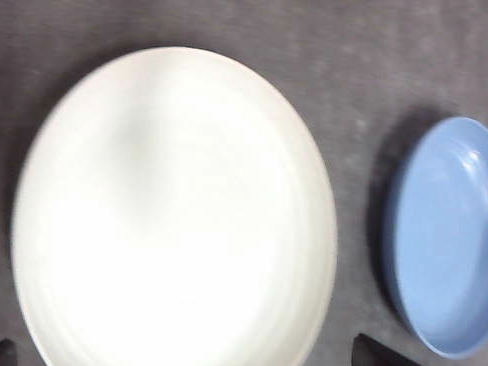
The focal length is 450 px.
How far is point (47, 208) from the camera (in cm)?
21.9
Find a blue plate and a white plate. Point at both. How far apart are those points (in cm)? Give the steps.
Blue plate: at (442, 212), depth ≈ 40.1 cm
White plate: at (175, 227), depth ≈ 26.3 cm
Difference in the image plane ≈ 23.2 cm
Depth difference = 40.1 - 26.3 = 13.8 cm
Total distance = sqrt(difference in the image plane^2 + depth difference^2) = sqrt(23.2^2 + 13.8^2) = 27.0 cm
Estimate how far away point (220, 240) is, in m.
0.280
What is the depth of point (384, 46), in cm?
36.3
